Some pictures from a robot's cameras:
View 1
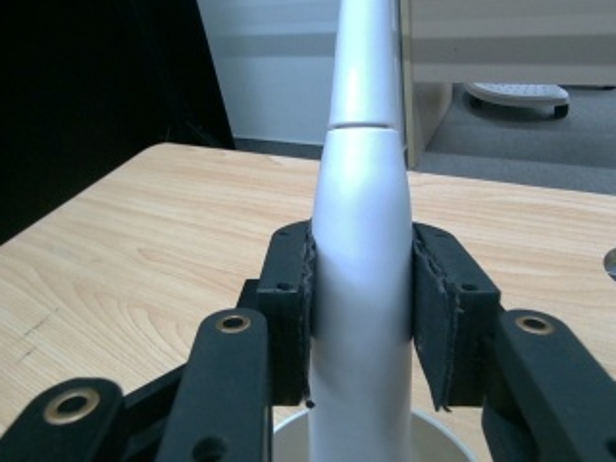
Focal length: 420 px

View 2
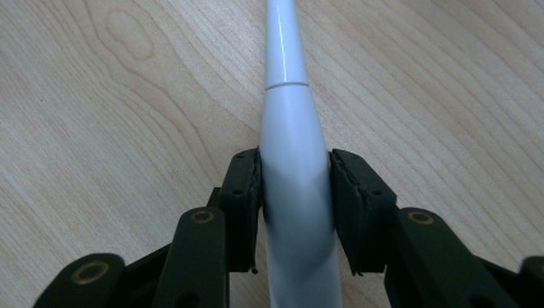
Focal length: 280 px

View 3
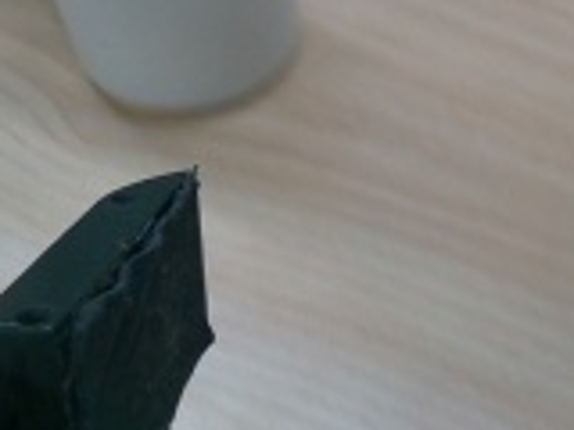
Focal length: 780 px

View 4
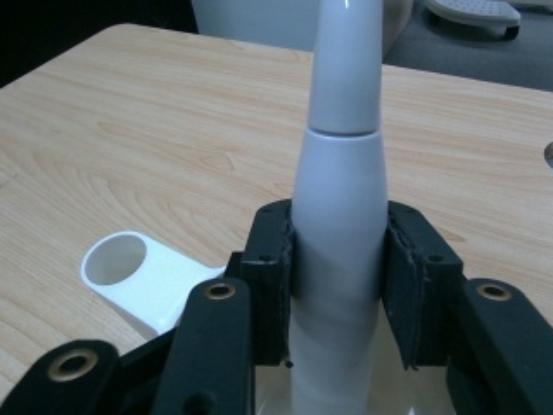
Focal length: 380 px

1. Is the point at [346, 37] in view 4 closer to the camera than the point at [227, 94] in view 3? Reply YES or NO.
YES.
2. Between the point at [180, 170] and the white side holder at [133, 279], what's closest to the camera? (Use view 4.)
The white side holder at [133, 279].
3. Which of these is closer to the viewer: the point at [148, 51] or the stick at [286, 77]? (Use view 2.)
The stick at [286, 77].
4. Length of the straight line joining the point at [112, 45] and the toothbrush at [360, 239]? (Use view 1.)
About 52.6 inches.
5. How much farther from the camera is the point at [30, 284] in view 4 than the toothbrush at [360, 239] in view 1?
6.2 inches.
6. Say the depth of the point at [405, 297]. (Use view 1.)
About 3.6 inches.
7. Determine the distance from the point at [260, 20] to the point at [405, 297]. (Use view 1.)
About 57.8 inches.
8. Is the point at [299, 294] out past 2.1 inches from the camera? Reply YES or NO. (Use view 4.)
YES.
